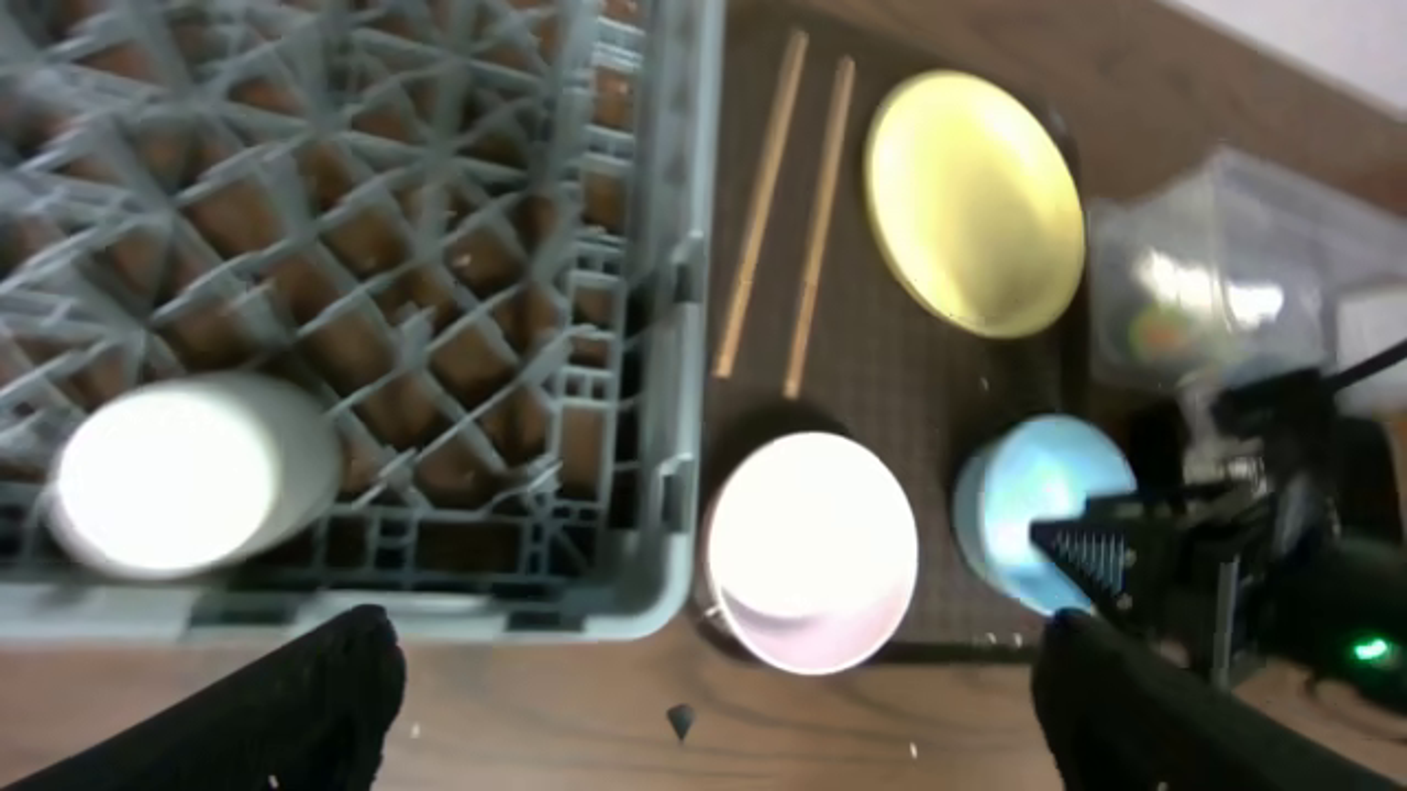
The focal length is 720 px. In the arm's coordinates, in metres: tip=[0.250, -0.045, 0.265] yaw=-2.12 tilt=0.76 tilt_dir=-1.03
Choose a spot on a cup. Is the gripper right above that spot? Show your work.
Cup: pixel (179, 475)
Spot straight below the gripper: (479, 571)
Gap right in the picture ≈ -0.101 m
Gap up in the picture ≈ 0.032 m
Picture right, in the arm's axes = (cos(yaw), sin(yaw)) = (cos(-2.12), sin(-2.12)) = (-0.522, -0.853)
Picture up, in the arm's axes = (-sin(yaw), cos(yaw)) = (0.853, -0.522)
Move = gap right * picture right + gap up * picture up = -0.101 * (-0.522, -0.853) + 0.032 * (0.853, -0.522) = (0.080, 0.069) m
New position = tip + move = (0.250, -0.045) + (0.080, 0.069) = (0.330, 0.024) m
Distance to move = sqrt(0.080^2 + 0.069^2) = 0.106 m
Lined up (within 0.02 m)? 0.106 >= 0.02, so no
